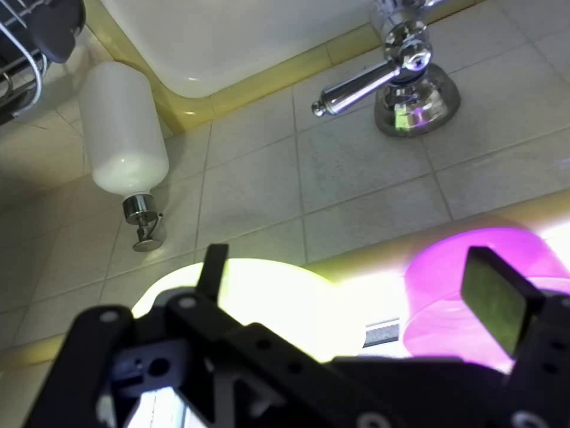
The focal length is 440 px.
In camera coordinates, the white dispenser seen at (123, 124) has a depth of 42.3 centimeters.
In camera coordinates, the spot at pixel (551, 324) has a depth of 10.3 centimeters.
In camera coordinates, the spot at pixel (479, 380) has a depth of 9.1 centimeters.
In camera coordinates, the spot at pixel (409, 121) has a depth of 36.5 centimeters.
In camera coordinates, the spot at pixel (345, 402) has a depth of 7.3 centimeters.
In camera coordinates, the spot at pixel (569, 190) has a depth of 28.5 centimeters.
